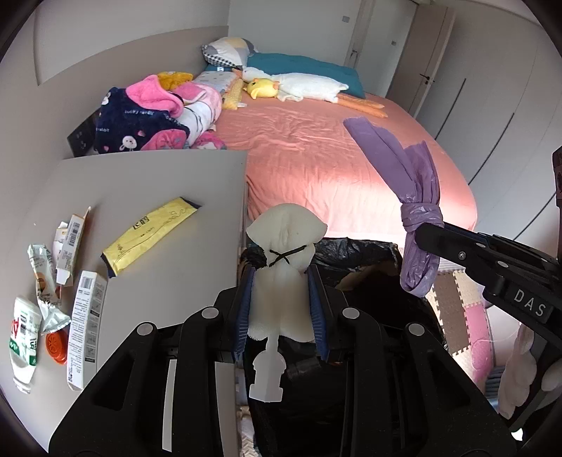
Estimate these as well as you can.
**Question:** Please determine how far apart the pink bed @ (334, 158) and the grey table @ (158, 183) are. Tell me briefly.
**Answer:** Looks like 789mm.

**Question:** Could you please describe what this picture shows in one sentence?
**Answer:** Black robot grippers are at work in a bedroom, one of them holding up a crumpled purple item near a black-lined bin, beside a grey table with small packages on it and a bed with pink bedding.

**Question:** Please report the distance between the lens and the purple bag @ (418, 211). Tell me briefly.
**Answer:** Roughly 129mm.

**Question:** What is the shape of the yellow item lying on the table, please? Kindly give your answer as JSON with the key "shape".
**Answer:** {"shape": "long, narrow rectangle"}

**Question:** What distance is the black trash bag @ (355, 250) from the camera at? Tell me briefly.
**Answer:** Estimated at 404mm.

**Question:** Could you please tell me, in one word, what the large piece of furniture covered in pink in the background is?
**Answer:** Bed

